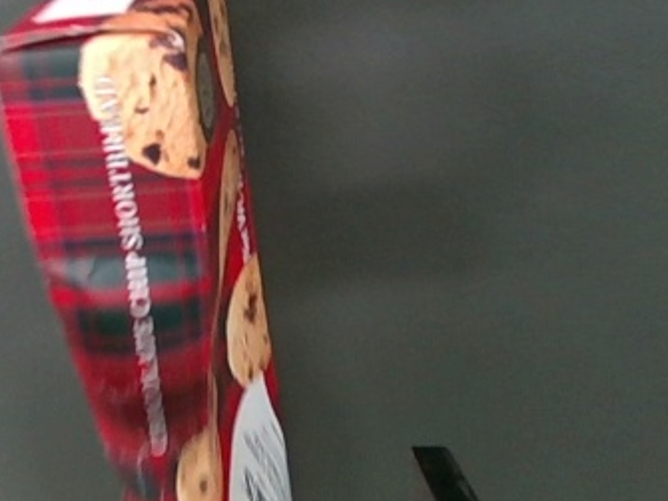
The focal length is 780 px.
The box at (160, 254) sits 16 centimeters from the camera.
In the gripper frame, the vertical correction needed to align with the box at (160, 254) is 4 centimeters up.
